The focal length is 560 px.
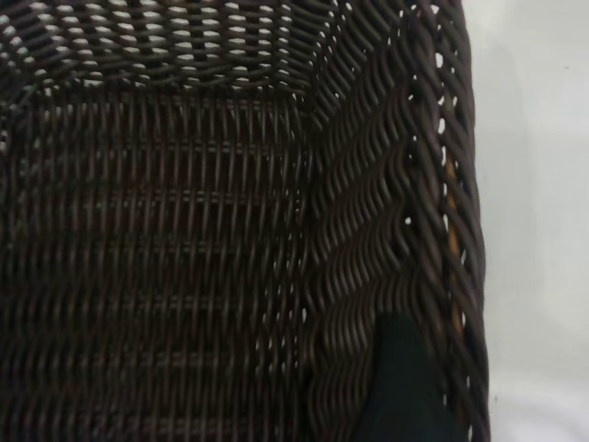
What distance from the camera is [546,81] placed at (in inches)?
10.85

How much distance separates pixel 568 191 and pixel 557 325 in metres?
0.06

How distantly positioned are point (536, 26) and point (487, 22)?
0.03 meters

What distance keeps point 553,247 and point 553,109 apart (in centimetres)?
6.9

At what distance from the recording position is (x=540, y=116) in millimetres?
269

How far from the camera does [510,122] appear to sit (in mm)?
268

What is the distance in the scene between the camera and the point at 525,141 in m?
0.27

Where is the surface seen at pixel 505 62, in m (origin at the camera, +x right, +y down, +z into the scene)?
(0.100, -0.082, 0.279)

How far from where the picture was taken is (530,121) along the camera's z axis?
0.27 metres

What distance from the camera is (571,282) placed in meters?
0.24

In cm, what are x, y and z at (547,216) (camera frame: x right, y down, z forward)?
(11.0, -0.5, 25.3)

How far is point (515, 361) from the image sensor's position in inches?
9.23

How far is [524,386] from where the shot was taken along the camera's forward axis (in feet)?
0.76

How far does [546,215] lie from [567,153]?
3.3 cm

